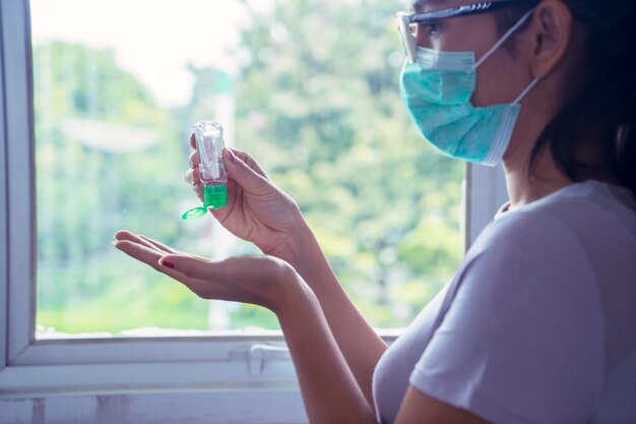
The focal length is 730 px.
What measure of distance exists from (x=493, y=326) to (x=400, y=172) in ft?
5.85

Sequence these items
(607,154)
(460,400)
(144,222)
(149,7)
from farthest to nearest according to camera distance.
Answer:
(144,222) > (149,7) > (607,154) > (460,400)

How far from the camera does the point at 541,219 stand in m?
0.83

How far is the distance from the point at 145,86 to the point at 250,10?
0.31 meters

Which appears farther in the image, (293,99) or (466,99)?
(293,99)

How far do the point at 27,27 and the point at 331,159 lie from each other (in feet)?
4.45

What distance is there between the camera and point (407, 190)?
254 cm

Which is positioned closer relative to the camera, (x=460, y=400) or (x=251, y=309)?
(x=460, y=400)

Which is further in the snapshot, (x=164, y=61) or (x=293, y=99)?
(x=293, y=99)

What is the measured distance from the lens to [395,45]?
2.31 metres

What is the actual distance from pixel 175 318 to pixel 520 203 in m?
1.26

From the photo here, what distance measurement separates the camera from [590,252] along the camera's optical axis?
2.70 ft

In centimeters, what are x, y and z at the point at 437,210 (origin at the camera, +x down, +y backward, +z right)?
(0, -237, 39)

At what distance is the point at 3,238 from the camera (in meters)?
1.40

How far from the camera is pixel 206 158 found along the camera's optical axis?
1.13 m

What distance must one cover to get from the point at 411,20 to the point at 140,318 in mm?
1109

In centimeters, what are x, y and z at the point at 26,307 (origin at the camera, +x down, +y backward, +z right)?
(19, -143, -57)

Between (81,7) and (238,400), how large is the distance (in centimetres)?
84

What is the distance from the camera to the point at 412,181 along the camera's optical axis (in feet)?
8.19

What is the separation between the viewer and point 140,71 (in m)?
1.64

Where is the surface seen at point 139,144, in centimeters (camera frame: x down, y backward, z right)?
(-17, -184, -45)

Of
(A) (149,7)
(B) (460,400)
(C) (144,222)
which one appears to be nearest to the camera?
(B) (460,400)

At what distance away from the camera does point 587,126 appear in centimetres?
92
